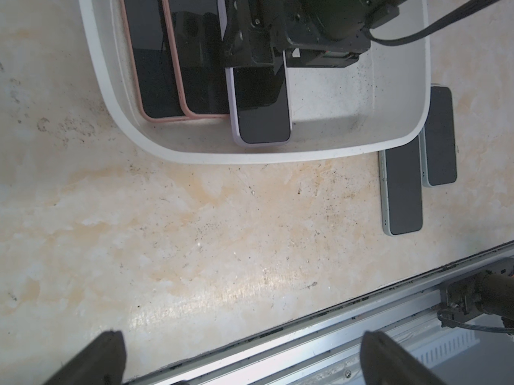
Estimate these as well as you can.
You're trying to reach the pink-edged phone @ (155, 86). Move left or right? Left.
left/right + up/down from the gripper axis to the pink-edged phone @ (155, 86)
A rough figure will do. Left by 8 cm, up by 6 cm.
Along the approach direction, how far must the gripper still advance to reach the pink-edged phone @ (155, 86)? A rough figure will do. Approx. 21 cm.
